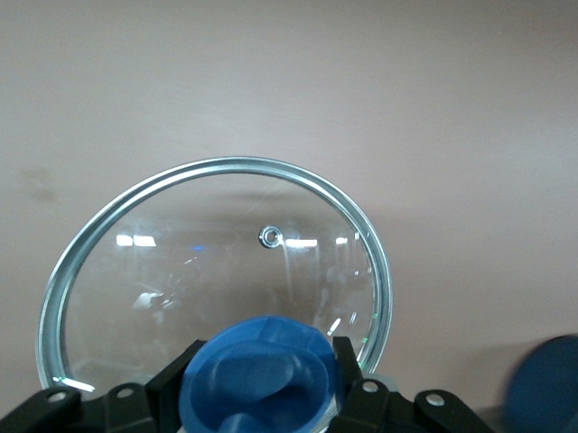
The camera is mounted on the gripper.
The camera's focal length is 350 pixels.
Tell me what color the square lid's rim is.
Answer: The lid is round; its rim is silver.
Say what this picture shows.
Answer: A clear round lid with a silver rim and a small metal-ringed vent hole sits against a plain pale surface, with black gripper parts and blue rounded tips in front of it.
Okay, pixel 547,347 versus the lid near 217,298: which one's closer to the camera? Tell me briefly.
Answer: Going with the lid near 217,298.
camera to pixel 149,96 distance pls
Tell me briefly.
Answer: 31.1 centimeters, roughly.
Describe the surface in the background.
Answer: A plain, smooth, pale greyish-beige surface
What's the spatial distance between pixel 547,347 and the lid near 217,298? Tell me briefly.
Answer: 34.4 centimeters
